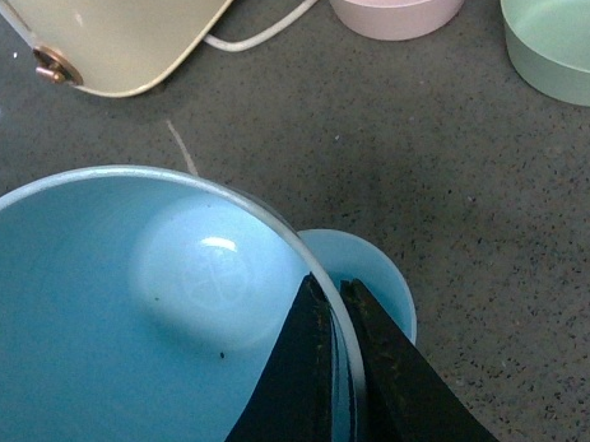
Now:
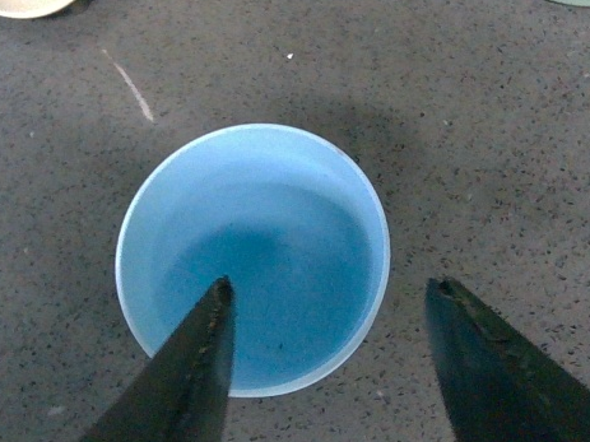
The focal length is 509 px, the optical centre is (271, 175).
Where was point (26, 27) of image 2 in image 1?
[111, 104]
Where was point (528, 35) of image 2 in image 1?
[539, 128]
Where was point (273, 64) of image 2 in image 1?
[322, 143]
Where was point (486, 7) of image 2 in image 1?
[503, 103]
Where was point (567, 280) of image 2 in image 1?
[577, 338]
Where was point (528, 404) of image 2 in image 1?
on the gripper
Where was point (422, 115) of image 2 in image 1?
[449, 191]
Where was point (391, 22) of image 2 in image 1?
[423, 112]
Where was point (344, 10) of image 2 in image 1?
[383, 101]
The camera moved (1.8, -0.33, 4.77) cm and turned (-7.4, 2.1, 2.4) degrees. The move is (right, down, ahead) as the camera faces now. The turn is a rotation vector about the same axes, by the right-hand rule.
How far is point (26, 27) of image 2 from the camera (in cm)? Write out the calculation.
Same point in image 1: (111, 104)
Lens distortion: small
With the camera's turn undone = (111, 104) rotated by (7.4, -2.1, -2.4) degrees = (81, 42)
Shift in x = 81 − 26 = 55 px
Pixels from centre = 81 − 271 = -190 px
Depth = (focal length × move right − pixels from centre × move ahead) ÷ shift = (509 × 1.8 − (-190) × 4.77) ÷ 55 = (916.2 − (-906.3)) ÷ 55 = 1822.5 ÷ 55 = 33.1 cm
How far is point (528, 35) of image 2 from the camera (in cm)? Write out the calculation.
Same point in image 1: (539, 128)
Lens distortion: small
With the camera's turn undone = (539, 128) rotated by (7.4, -2.1, -2.4) degrees = (518, 51)
Shift in y = 51 − 35 = 16 px
Pixels from centre = 51 − 175 = -124 px
Depth = (focal length × move down − pixels from centre × move ahead) ÷ shift = (509 × (-0.33) − (-124) × 4.77) ÷ 16 = (-167.97 − (-591.48)) ÷ 16 = 423.51 ÷ 16 = 26.5 cm
